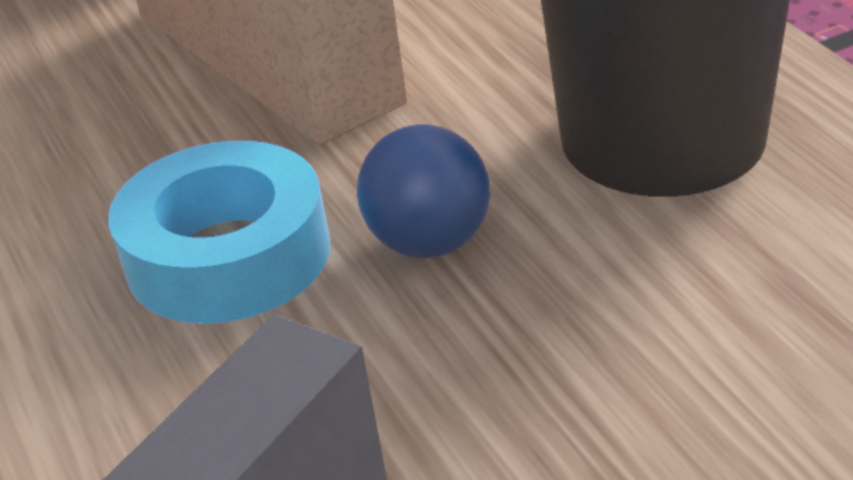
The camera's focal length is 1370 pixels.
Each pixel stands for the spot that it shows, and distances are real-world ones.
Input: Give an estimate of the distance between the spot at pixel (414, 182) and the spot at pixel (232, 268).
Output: roughly 5.1cm
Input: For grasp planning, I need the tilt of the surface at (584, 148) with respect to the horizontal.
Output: roughly 85 deg
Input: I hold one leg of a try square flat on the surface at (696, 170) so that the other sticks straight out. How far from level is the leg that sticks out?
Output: roughly 5 deg
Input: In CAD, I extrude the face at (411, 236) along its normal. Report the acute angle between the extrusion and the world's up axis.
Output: roughly 84 deg
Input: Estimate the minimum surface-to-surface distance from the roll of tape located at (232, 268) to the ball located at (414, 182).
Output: roughly 1.0cm
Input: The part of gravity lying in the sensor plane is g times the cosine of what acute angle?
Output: roughly 38 deg
